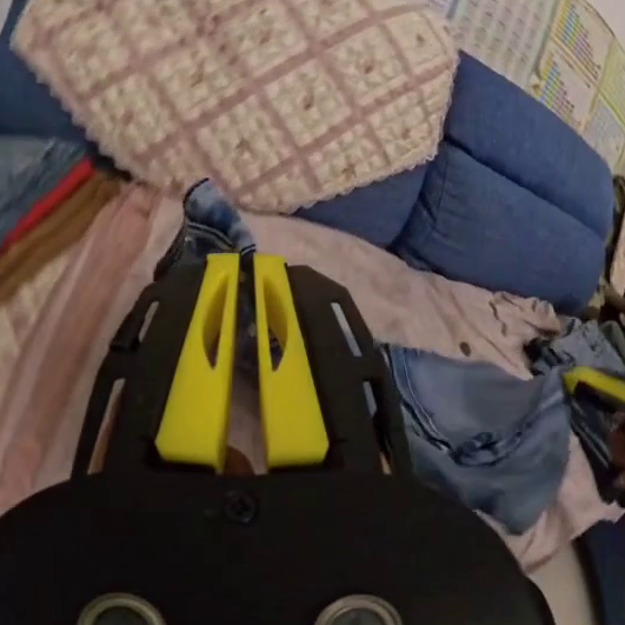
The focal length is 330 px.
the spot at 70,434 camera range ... 12.0 inches.
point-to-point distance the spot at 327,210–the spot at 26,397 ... 29.6 inches.
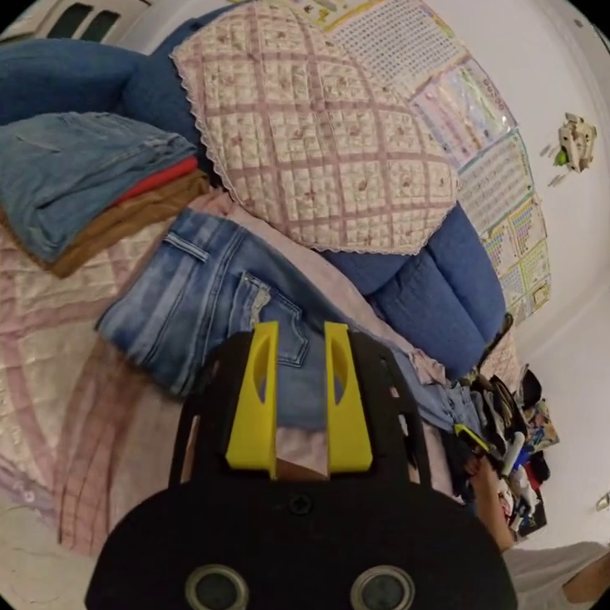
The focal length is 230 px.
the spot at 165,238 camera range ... 15.0 inches.
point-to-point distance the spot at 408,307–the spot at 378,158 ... 25.8 inches.
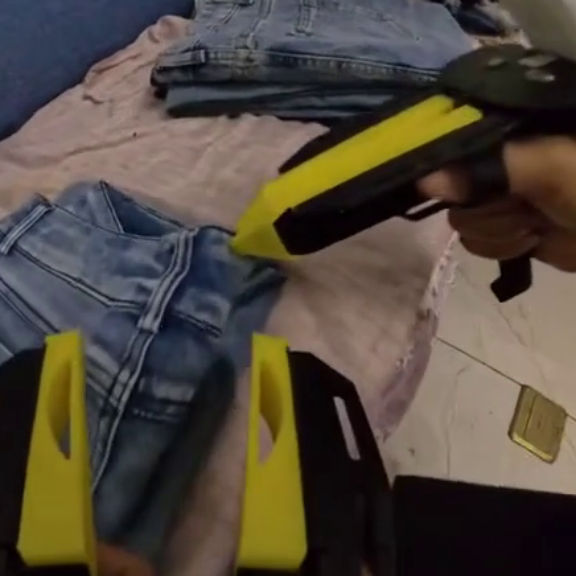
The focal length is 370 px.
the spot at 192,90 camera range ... 20.9 inches.
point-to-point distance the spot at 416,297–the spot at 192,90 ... 17.4 inches.
